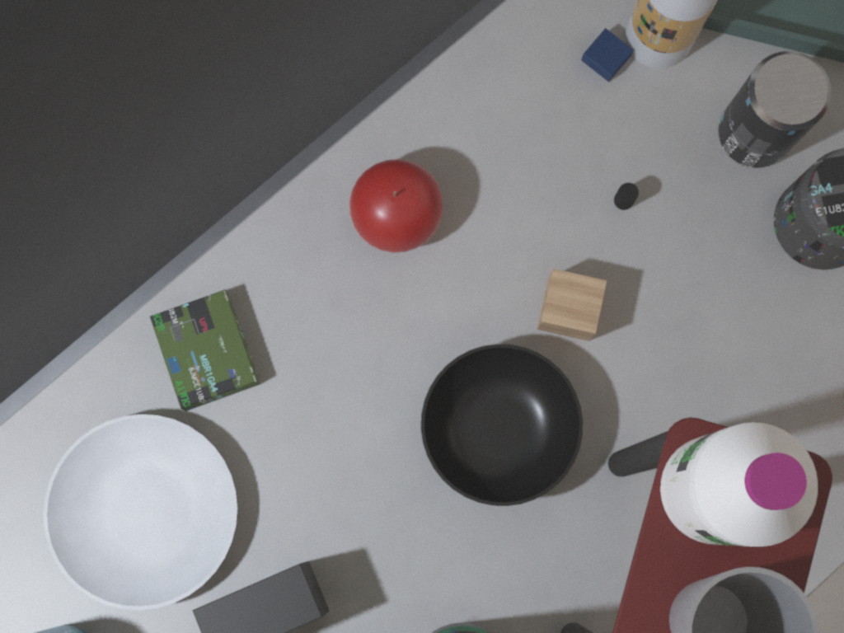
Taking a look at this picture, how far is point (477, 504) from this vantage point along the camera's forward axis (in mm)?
1157

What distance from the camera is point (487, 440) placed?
116.1cm

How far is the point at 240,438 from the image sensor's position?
1166 mm

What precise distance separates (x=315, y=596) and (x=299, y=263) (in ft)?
0.95

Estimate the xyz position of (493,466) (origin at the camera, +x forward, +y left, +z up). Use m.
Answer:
(1.157, -0.060, -0.127)

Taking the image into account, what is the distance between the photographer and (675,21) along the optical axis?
43.42 inches

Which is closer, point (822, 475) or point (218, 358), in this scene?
point (822, 475)

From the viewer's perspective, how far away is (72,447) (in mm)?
1134

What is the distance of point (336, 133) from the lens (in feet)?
6.00

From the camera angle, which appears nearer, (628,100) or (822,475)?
(822,475)

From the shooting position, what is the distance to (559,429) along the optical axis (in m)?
1.15

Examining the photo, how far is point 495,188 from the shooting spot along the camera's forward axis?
1199mm

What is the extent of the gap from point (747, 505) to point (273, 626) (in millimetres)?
455

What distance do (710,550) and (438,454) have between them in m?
0.32

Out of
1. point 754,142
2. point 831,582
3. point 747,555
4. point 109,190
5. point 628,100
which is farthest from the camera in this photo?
point 831,582

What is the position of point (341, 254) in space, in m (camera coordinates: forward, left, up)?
(1.190, 0.070, 0.054)

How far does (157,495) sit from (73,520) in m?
0.07
